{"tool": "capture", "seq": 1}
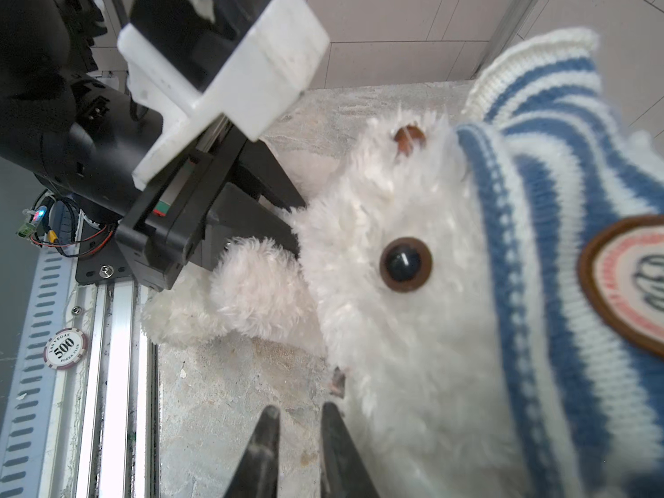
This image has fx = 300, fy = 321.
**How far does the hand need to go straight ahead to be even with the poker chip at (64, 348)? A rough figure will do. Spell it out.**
Seven inches.

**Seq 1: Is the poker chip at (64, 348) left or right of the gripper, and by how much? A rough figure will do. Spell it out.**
Nine inches to the left.

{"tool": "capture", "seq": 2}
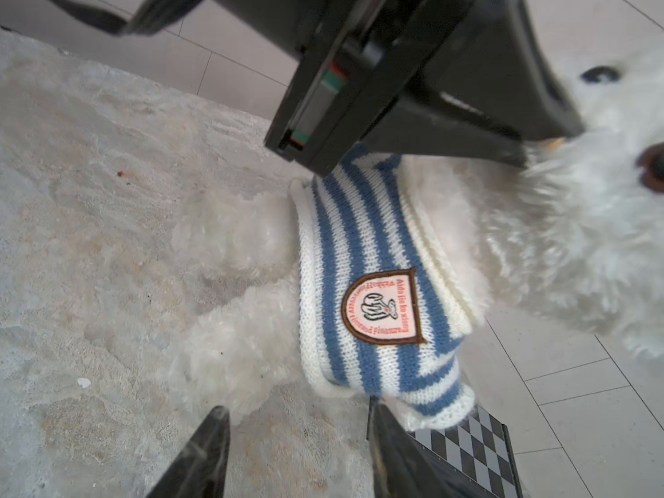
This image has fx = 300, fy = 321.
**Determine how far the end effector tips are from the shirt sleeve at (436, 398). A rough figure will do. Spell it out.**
Three inches.

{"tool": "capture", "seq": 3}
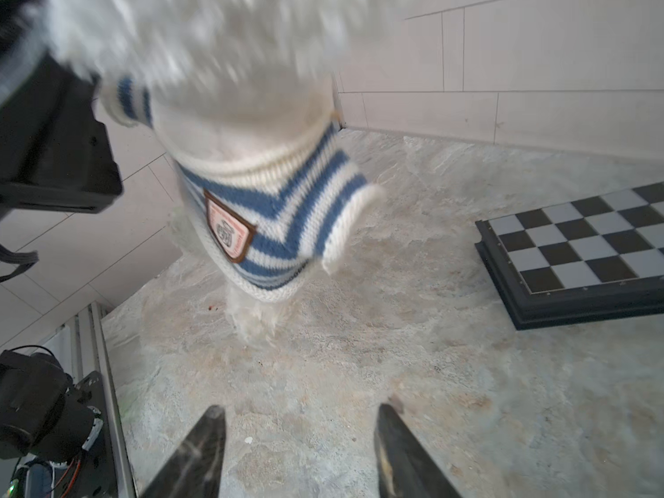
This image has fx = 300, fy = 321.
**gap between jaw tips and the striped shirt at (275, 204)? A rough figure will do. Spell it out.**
Three inches.

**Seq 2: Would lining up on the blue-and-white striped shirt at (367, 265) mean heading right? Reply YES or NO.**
YES.

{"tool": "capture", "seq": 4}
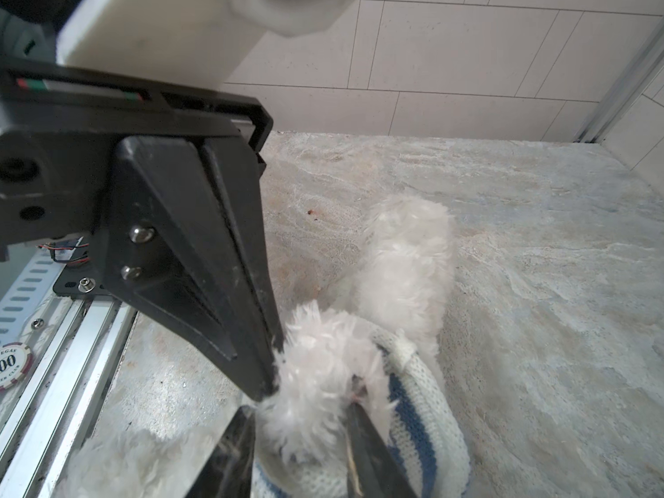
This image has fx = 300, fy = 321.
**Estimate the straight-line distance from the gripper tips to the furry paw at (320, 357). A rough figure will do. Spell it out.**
One inch.

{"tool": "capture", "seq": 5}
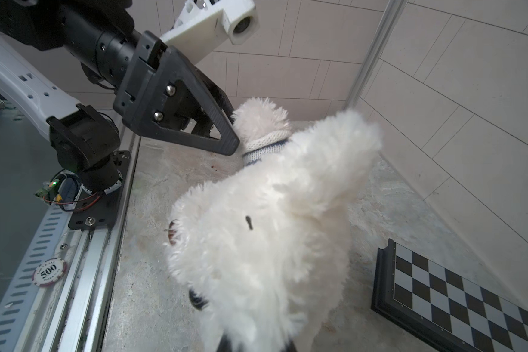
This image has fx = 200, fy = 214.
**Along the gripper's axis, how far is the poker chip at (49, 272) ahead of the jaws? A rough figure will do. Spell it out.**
Six inches.

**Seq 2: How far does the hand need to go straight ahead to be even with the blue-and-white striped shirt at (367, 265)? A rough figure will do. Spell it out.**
Two inches.

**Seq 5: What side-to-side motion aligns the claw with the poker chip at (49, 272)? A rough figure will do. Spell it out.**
Twelve inches to the left.

